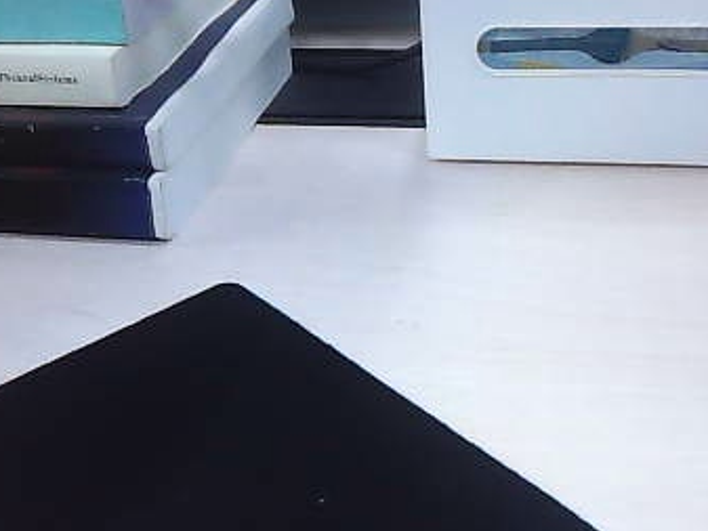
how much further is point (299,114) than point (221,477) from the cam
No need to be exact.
0.25 meters
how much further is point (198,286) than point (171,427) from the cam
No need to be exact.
0.08 meters
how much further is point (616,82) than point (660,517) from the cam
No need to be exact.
0.17 meters
